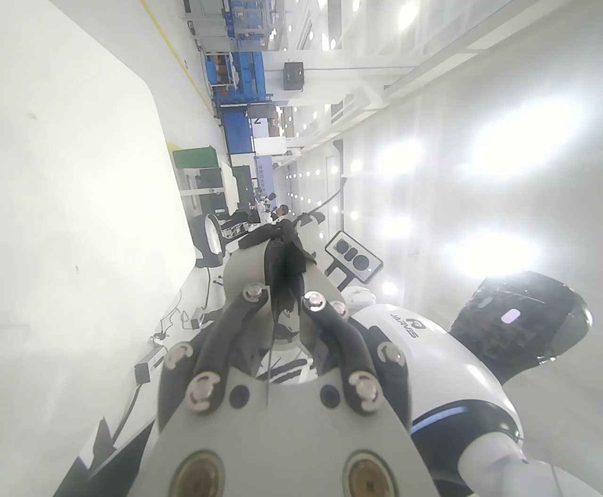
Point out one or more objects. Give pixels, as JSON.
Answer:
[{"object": "tie", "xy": [329, 197]}]

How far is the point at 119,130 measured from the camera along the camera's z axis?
1.544ft

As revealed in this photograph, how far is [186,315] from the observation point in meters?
2.318

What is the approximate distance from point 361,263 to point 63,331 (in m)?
0.399

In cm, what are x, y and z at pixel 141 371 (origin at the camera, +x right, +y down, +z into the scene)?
(-98.3, 82.4, 139.4)

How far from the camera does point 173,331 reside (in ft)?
6.461

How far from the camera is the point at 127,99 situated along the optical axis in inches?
20.66

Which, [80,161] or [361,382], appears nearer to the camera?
[361,382]

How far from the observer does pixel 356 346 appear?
0.244 ft

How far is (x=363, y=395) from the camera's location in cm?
6.1

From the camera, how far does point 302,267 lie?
119 mm

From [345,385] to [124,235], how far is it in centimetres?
52.1

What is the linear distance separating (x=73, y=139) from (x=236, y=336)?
18.74 inches

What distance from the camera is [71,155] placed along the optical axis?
335mm

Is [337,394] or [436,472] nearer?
[337,394]

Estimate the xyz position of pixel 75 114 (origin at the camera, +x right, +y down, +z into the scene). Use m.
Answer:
(-0.365, -0.225, 0.357)

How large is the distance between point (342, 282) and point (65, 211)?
0.411m

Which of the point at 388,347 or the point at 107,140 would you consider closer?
the point at 388,347
